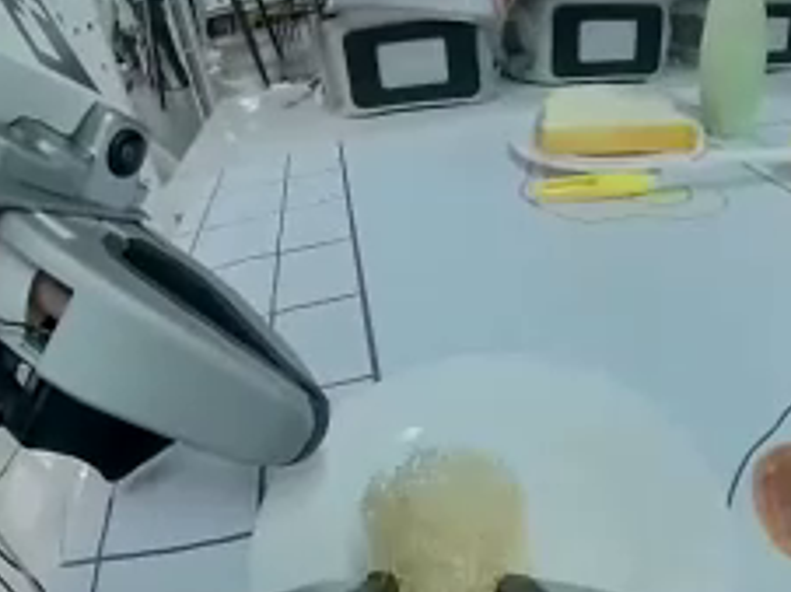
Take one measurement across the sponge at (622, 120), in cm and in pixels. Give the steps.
True size: about 10.9 cm
Endpoints: (540, 120), (691, 120)
Size in the image = 691 - 540 = 151 px
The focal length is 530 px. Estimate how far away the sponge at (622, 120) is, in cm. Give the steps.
Distance = focal length * true size / size in the image = 530 * 10.9 / 151 = 38.3 cm
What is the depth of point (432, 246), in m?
0.323
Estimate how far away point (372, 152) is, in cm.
46.9
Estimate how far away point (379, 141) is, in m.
0.489
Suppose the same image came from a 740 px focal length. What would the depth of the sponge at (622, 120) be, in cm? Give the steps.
Distance = focal length * true size / size in the image = 740 * 10.9 / 151 = 53.4 cm
